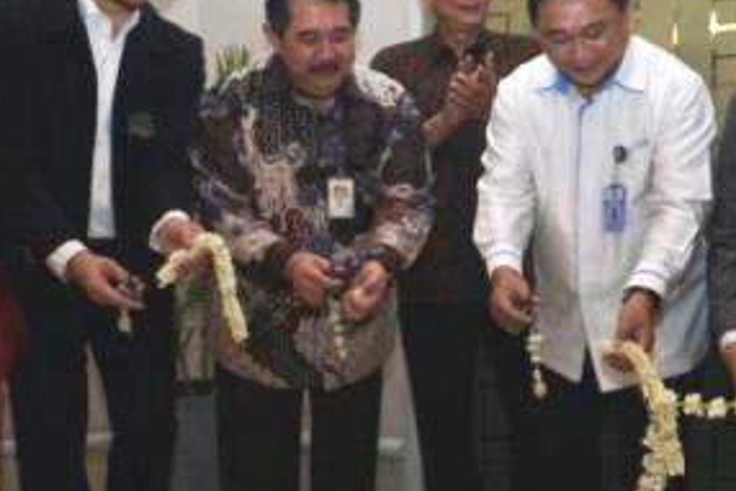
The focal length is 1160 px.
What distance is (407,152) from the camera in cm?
256

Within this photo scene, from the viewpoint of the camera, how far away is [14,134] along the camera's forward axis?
247 centimetres

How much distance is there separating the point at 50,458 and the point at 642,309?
4.15 ft

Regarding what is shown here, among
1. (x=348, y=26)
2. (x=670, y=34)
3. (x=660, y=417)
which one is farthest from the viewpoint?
(x=670, y=34)

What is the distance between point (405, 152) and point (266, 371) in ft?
1.85

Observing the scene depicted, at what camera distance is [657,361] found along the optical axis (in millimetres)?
2213

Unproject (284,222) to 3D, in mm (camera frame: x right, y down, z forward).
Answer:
(-176, -49, 2512)

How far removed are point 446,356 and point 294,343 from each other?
537 mm

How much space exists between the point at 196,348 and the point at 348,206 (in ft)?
5.12

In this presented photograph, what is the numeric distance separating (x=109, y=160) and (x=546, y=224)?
3.06 ft

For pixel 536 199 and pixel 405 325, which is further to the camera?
pixel 405 325

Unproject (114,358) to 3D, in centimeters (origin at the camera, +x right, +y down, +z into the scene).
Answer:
(-54, 24, 254)

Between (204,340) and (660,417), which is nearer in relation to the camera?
(660,417)

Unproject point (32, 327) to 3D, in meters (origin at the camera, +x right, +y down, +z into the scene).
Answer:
(-0.69, 0.17, 2.47)

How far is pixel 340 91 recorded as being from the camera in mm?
2544

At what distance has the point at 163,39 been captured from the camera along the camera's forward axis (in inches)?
102

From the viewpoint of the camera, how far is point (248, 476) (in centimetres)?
252

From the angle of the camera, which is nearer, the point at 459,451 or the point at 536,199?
the point at 536,199

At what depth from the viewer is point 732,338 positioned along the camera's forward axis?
6.97 feet

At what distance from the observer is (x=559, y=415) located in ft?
7.79

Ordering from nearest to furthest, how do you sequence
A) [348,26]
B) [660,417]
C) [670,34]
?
[660,417]
[348,26]
[670,34]

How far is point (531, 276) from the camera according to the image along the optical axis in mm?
2659

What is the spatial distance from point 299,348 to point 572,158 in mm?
710
